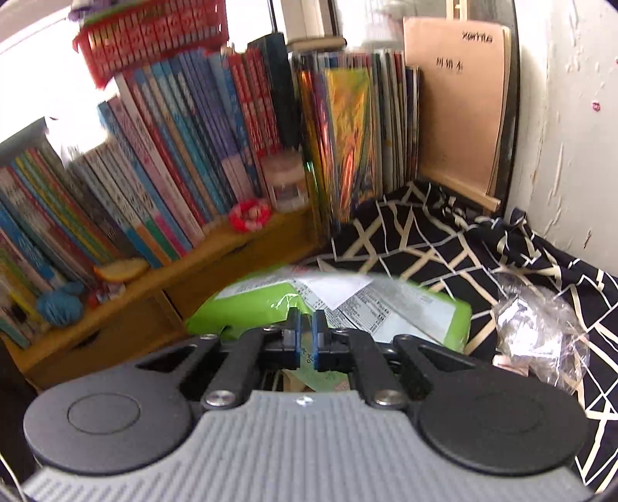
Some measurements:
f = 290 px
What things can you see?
Books, wooden shelf, red basket, small jar, green packet, clear plastic bag, tan board, patterned cloth
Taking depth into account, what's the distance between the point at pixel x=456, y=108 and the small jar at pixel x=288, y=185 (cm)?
About 27.1 centimeters
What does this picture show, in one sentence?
It shows my gripper at a green and white packet on a black patterned cloth, beside a wooden shelf full of books.
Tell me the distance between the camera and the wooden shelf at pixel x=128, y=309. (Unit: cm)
About 27.6 centimeters
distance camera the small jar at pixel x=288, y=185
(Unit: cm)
About 34.8 centimeters
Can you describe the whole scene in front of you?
My gripper is reaching toward a green and white plastic packet lying on a black cloth with a pale line pattern. Behind it, a row of books leans along a wooden shelf, with a red basket on top and a small jar in front. To the right are a crumpled clear plastic bag, a tan board propped upright and a worn white wall.
